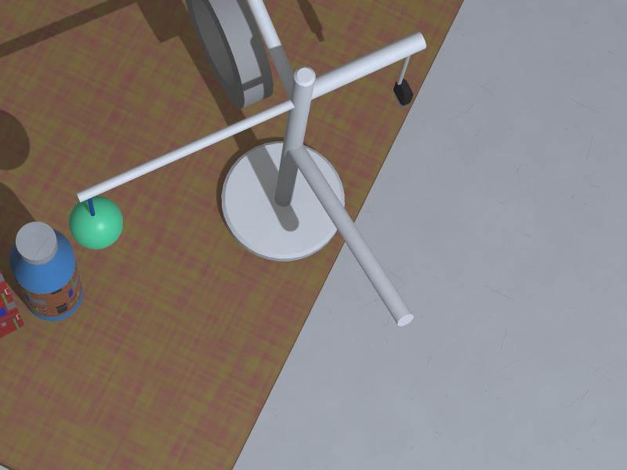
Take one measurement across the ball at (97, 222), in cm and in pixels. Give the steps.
Actual size ~ 3.9 cm
Endpoints: (70, 231), (122, 214)
Size in the image = sqrt((122 - 70)**2 + (231 - 214)**2) = 55 px
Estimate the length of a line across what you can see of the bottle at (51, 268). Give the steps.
Actual size ~ 4.7 cm
Endpoints: (17, 280), (75, 261)
Size in the image = sqrt((75 - 17)**2 + (280 - 261)**2) = 61 px
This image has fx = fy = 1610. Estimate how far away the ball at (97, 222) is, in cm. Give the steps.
Distance = focal length * actual size / size in the image = 1610 * 3.9 / 55 = 114.2 cm
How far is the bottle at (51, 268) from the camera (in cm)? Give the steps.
Distance = focal length * actual size / size in the image = 1610 * 4.7 / 61 = 124.0 cm
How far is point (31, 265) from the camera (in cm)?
120.8
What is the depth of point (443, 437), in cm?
214.6
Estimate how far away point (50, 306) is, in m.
1.286
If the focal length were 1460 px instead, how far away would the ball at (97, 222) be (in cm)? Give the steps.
Distance = focal length * actual size / size in the image = 1460 * 3.9 / 55 = 103.5 cm
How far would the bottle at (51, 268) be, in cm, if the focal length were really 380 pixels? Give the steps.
Distance = focal length * actual size / size in the image = 380 * 4.7 / 61 = 29.3 cm
